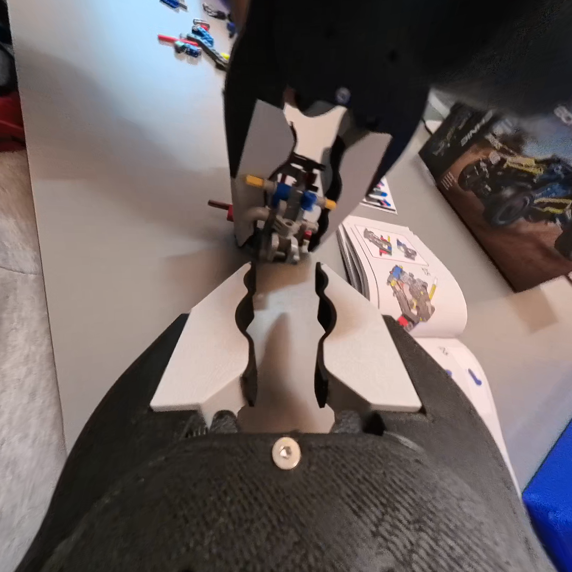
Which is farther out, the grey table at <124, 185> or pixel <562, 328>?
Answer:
pixel <562, 328>
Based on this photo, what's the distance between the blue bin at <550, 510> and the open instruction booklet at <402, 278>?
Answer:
17.5 cm
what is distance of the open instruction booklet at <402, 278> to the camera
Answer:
20.9 cm
